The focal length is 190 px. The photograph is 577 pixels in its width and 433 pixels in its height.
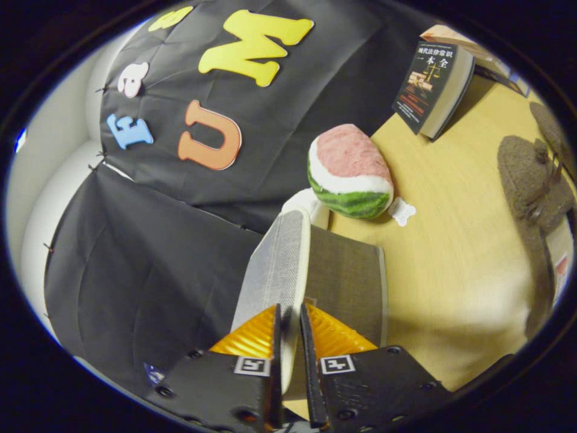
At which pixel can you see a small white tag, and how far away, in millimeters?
(402, 211), 301 millimeters

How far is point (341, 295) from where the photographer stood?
20.2cm

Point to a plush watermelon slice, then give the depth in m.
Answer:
[351, 171], 0.303 m

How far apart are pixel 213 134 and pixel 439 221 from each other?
0.779 metres

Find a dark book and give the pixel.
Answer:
(433, 87)

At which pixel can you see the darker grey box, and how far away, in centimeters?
[350, 279], 22.2 centimeters

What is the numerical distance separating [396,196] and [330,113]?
39.1 centimetres

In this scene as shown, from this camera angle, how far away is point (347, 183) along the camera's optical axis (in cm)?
30.3

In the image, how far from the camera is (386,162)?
398 mm

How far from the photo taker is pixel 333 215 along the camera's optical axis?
1.806 feet

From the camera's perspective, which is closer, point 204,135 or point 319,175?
point 319,175

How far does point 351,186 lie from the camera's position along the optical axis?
29.7 cm

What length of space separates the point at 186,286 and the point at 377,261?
0.856 meters

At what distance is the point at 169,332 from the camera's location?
60.8cm

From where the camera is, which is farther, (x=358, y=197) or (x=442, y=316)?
(x=358, y=197)

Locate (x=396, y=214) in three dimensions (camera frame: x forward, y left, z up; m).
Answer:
(0.314, -0.197, 0.005)

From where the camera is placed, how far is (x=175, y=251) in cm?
83.3

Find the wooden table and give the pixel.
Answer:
(458, 252)

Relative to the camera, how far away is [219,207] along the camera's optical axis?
97.6 centimetres

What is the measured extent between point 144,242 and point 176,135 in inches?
24.55

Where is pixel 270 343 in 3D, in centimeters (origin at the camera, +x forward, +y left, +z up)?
(8.1, 1.0, -7.7)

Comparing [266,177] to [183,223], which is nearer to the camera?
[266,177]
